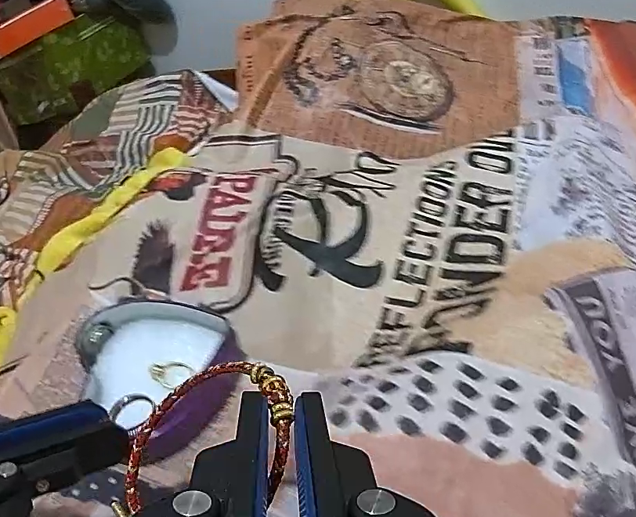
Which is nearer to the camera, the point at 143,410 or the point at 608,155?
the point at 143,410

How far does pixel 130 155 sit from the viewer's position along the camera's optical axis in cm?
94.5

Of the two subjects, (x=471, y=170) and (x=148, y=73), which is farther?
(x=148, y=73)

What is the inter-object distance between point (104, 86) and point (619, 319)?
1.678 meters

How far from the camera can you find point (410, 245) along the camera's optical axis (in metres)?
0.325

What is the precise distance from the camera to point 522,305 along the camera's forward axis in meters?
0.238

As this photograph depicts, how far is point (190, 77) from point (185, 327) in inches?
34.17

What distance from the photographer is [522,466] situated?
177mm

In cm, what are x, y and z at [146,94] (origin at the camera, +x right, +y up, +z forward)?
(-39.9, 39.6, 105.3)

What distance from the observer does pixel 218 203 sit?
390 mm

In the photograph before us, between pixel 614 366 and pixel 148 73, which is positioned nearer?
pixel 614 366

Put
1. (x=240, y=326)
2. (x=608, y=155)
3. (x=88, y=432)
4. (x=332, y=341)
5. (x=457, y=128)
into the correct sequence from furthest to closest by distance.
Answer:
1. (x=457, y=128)
2. (x=608, y=155)
3. (x=240, y=326)
4. (x=332, y=341)
5. (x=88, y=432)

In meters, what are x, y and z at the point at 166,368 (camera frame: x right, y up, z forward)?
(-0.087, -0.063, 0.265)

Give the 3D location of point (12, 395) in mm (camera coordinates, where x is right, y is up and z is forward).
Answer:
(-215, -95, 283)

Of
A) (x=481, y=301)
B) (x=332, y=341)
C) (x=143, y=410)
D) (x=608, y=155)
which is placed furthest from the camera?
(x=608, y=155)

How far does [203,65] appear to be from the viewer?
1.707m

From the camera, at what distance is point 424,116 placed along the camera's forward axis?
22.57 inches

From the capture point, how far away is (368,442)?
19.6 cm

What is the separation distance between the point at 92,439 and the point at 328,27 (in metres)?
0.594

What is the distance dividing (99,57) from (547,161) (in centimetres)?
156.0

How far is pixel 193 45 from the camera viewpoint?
1651 millimetres

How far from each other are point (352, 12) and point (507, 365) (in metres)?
0.579

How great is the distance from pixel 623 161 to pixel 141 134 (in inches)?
35.26
